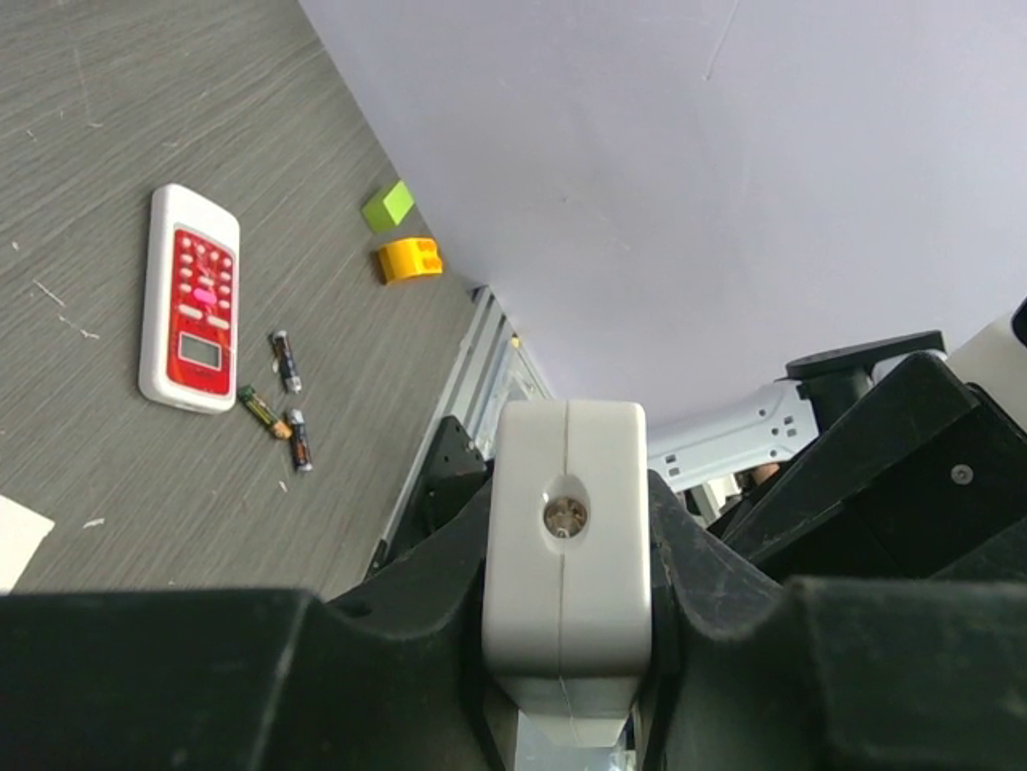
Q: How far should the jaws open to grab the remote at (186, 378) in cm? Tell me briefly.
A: The remote at (186, 378) measures 5 cm across.
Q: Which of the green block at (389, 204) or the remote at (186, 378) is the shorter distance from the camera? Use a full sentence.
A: Between the remote at (186, 378) and the green block at (389, 204), the nearer to the camera turns out to be the remote.
